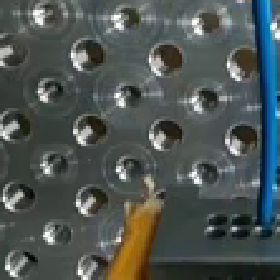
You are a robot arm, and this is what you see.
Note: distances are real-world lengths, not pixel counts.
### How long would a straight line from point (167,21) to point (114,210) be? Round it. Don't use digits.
Five centimetres

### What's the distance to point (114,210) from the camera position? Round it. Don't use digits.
Twenty-one centimetres

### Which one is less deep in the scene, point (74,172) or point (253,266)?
Point (253,266)

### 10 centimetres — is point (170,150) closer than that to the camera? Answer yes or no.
No

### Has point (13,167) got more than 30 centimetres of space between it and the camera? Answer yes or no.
No

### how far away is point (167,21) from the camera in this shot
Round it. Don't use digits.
Nineteen centimetres

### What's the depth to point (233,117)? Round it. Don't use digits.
Nineteen centimetres

